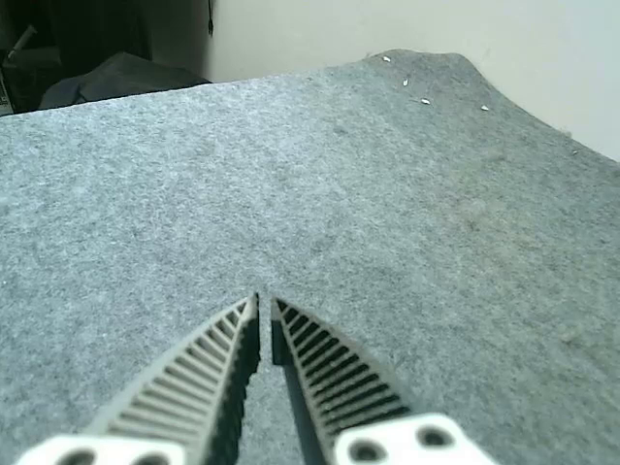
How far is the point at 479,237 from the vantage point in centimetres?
32.7

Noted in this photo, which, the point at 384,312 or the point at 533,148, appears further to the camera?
the point at 533,148

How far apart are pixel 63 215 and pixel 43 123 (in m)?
0.10

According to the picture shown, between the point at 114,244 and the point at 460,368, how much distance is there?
0.21 meters

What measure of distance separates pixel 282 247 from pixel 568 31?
0.44m

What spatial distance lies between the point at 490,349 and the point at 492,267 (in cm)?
7.0

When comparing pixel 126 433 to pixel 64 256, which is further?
pixel 64 256

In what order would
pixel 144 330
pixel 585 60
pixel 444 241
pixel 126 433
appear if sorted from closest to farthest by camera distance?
pixel 126 433 < pixel 144 330 < pixel 444 241 < pixel 585 60

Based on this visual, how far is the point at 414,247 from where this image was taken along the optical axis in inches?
12.04

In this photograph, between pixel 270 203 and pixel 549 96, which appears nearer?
pixel 270 203

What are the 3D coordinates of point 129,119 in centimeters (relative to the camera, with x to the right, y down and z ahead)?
(-14.1, -8.8, 34.4)

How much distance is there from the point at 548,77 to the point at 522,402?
42.8cm

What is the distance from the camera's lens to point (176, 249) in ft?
0.88

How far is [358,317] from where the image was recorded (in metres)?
0.26

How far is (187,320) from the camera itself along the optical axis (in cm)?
23.6

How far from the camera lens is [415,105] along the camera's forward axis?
1.462 ft

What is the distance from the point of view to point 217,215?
0.29 m

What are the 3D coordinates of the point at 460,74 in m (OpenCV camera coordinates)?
(0.170, -0.179, 0.501)

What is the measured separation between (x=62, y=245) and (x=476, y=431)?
0.25m

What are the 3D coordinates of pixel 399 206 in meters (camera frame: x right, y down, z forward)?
(0.068, -0.020, 0.333)

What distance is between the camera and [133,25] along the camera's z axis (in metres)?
0.86

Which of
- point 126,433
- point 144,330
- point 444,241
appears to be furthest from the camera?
point 444,241

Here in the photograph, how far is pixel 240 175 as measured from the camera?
1.062 feet
